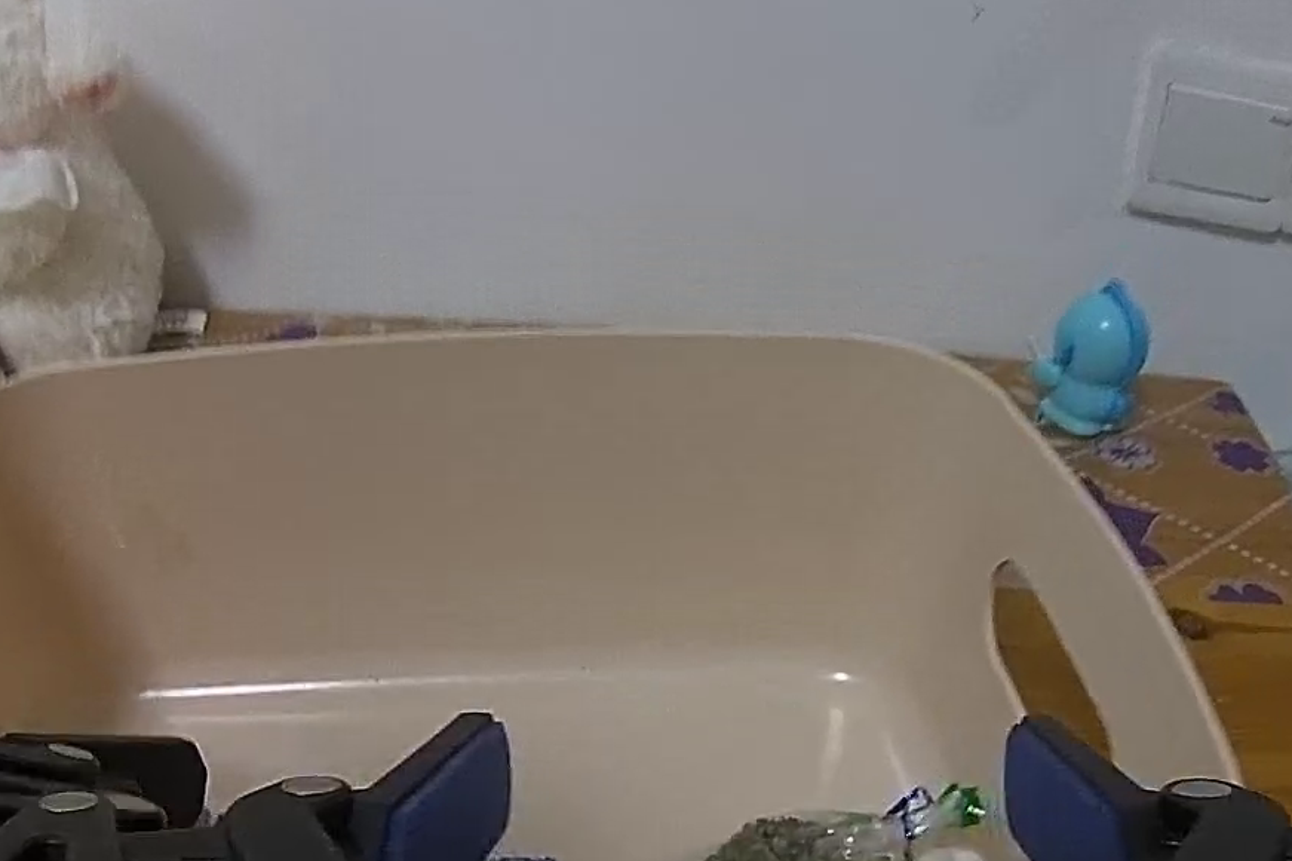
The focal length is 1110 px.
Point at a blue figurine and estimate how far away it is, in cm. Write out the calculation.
Pixel: (1105, 331)
Edge pixels: (1067, 432), (1115, 279)
Size in pixels = √((1115 - 1067)² + (432 - 279)²) = 160 px
Actual size ≈ 7.1 cm
Distance from the camera = focal length · actual size / size in pixels = 1110 · 7.1 / 160 = 49.3 cm
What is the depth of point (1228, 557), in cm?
41.1
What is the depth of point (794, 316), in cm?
54.8
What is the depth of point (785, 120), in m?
0.49
